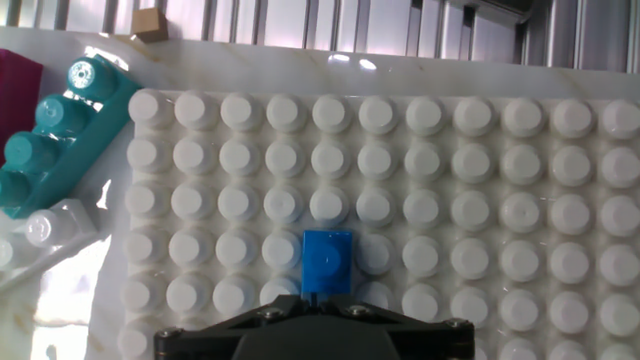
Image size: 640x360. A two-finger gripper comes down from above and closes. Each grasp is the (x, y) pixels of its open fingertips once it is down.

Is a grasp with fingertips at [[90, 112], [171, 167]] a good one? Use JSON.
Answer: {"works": false, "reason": "misses"}

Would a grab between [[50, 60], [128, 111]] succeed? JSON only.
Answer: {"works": true}

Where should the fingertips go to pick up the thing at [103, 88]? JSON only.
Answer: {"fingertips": [[53, 58], [131, 104]]}

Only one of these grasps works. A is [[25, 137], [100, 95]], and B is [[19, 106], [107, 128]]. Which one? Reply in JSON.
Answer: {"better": "B", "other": "blocked"}

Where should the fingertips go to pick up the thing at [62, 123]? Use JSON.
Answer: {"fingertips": [[25, 99], [101, 134]]}

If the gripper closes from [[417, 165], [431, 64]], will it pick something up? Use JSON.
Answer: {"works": true}

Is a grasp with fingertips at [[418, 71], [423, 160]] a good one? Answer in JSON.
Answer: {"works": true}

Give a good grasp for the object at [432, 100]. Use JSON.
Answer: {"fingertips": [[424, 151], [428, 79]]}

